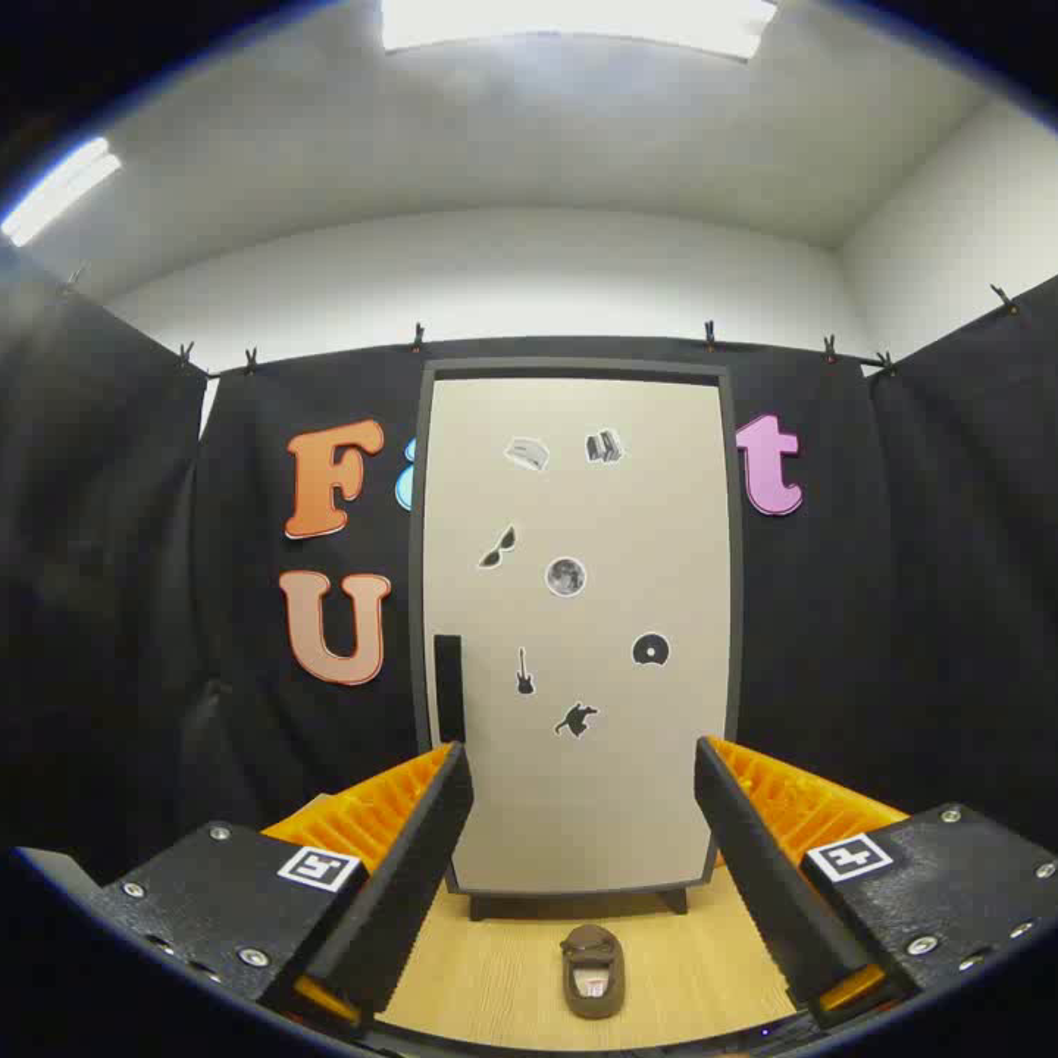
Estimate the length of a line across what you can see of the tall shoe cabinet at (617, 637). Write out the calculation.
True size ≈ 36.3 cm
Endpoints: (413, 637), (739, 637)
Size in the image = 739 − 413 = 326 px
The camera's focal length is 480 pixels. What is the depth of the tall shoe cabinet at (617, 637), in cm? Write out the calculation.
Depth = focal length × true size / size in the image = 480 × 36.3 / 326 = 53.4 cm
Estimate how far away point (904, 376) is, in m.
1.038
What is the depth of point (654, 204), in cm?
157.6
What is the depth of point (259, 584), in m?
0.975
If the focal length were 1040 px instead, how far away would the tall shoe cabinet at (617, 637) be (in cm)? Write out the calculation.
Depth = focal length × true size / size in the image = 1040 × 36.3 / 326 = 115.8 cm
